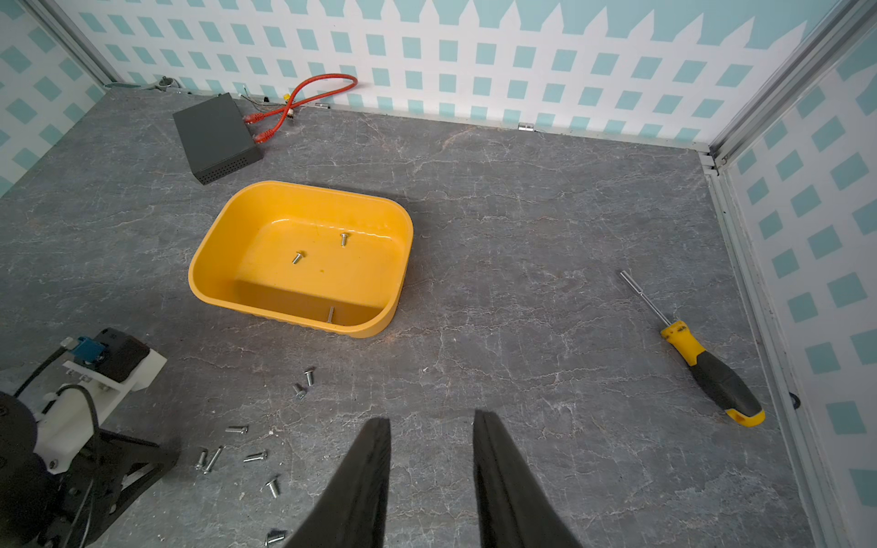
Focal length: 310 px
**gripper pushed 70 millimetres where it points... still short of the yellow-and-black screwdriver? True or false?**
true

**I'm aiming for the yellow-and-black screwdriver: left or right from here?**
right

